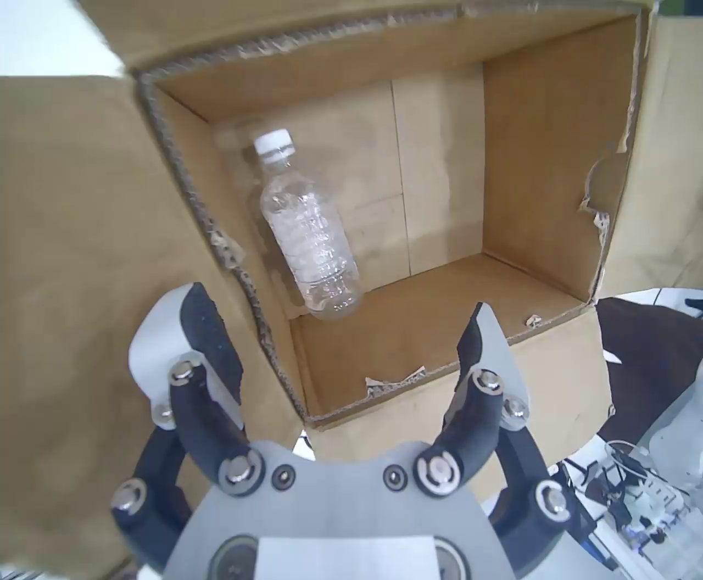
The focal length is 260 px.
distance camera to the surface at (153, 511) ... 6.2 centimetres
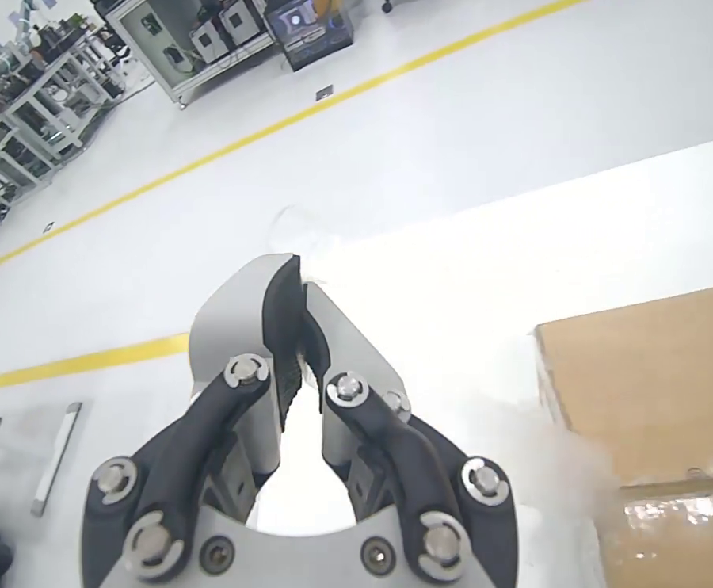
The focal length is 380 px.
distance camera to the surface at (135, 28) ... 271.2 centimetres
